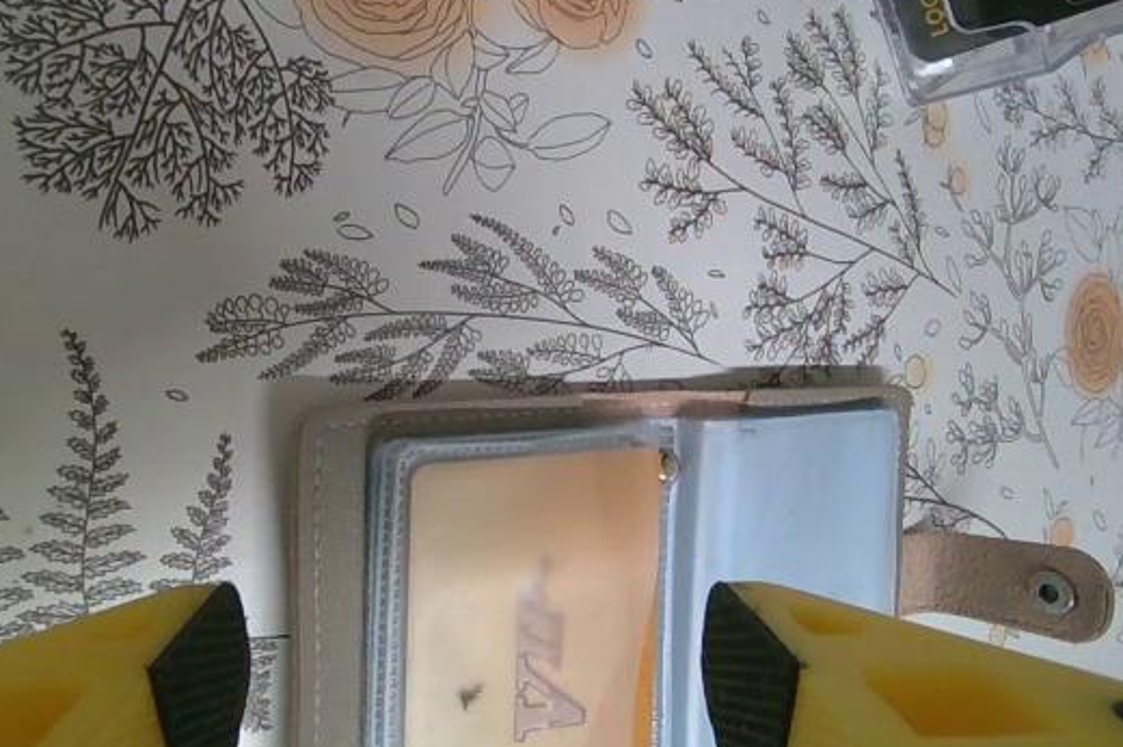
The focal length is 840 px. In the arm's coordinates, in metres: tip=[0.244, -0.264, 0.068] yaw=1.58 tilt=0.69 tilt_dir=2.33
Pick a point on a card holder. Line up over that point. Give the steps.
Card holder: at (327, 616)
Spot straight below the gripper: (319, 530)
Gap right in the image ≈ 0.001 m
Gap up in the image ≈ -0.014 m
Image right, in the arm's axes = (cos(yaw), sin(yaw)) = (cos(1.58), sin(1.58)) = (-0.009, 1.000)
Image up, in the arm's axes = (-sin(yaw), cos(yaw)) = (-1.000, -0.009)
Move = gap right × image right + gap up × image up = 0.001 × (-0.009, 1.000) + (-0.014) × (-1.000, -0.009) = (0.014, 0.001) m
Target = tip + move = (0.244, -0.264) + (0.014, 0.001) = (0.258, -0.263) m
Length of the move = √(0.014² + 0.001²) = 0.014 m
Already lined up (within 0.02 m)? 0.014 < 0.02, so yes
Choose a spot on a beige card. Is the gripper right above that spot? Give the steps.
Beige card: at (519, 616)
Spot straight below the gripper: (319, 530)
Gap right in the image ≈ 0.036 m
Gap up in the image ≈ -0.019 m
Image right, in the arm's axes = (cos(yaw), sin(yaw)) = (cos(1.58), sin(1.58)) = (-0.009, 1.000)
Image up, in the arm's axes = (-sin(yaw), cos(yaw)) = (-1.000, -0.009)
Move = gap right × image right + gap up × image up = 0.036 × (-0.009, 1.000) + (-0.019) × (-1.000, -0.009) = (0.019, 0.036) m
Target = tip + move = (0.244, -0.264) + (0.019, 0.036) = (0.263, -0.228) m
Length of the move = √(0.019² + 0.036²) = 0.041 m
Lined up (within 0.02 m)? 0.041 ≥ 0.02, so no
